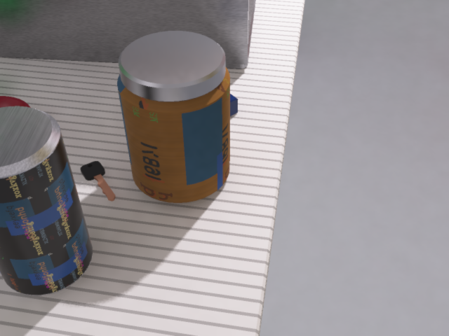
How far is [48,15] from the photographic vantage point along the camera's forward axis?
1.814 ft

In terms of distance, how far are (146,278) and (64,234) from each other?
0.072 metres

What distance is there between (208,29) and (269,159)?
0.161 metres

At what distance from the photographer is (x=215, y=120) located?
39.3cm

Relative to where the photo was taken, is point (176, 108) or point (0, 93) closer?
point (176, 108)

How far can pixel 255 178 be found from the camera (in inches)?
18.25

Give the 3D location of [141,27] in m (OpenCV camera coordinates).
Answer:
(-0.087, -0.147, 0.555)

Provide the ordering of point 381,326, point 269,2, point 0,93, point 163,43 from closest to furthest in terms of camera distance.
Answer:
1. point 163,43
2. point 0,93
3. point 269,2
4. point 381,326

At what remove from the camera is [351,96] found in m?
1.819

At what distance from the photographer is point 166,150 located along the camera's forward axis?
39.5 cm

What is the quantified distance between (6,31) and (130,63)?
269 millimetres

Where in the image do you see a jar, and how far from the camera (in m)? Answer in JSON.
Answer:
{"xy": [176, 115], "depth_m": 0.373}

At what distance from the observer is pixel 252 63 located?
1.971ft

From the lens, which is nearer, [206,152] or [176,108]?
[176,108]

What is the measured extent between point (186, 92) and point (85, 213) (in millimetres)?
142

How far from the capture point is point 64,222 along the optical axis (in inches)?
13.53

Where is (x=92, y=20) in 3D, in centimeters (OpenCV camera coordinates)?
(-13.7, -15.4, 55.3)

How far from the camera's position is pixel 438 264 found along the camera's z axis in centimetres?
129.8

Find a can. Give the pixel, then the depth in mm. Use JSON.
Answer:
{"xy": [38, 206], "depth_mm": 320}
